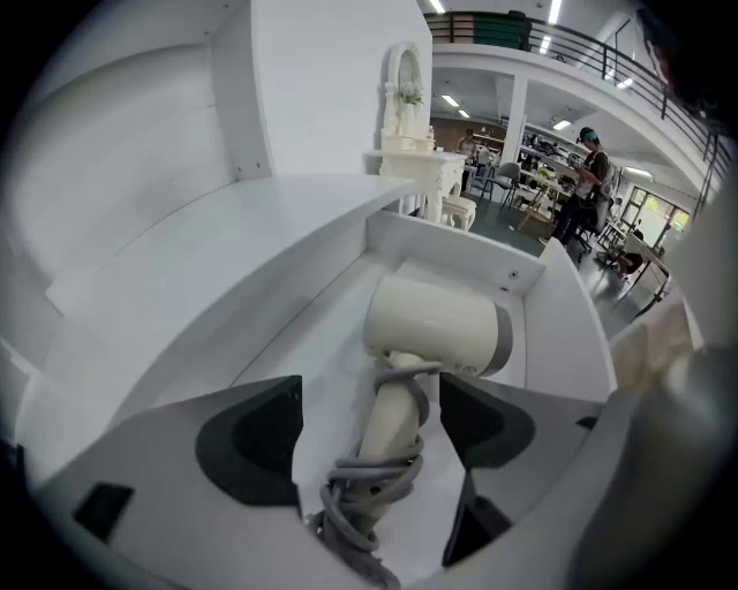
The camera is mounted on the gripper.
* **estimated 3D distance, the spot at column 494, row 251 to the spot at column 506, row 237 (inches):** 86.5
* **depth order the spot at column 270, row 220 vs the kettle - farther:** Not in view.
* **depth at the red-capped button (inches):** Red-capped button not found.
* **camera range to the hair dryer (inches):** 4.5
* **the spot at column 472, row 205-the spot at column 505, row 227 closer to camera:** spot at column 472, row 205
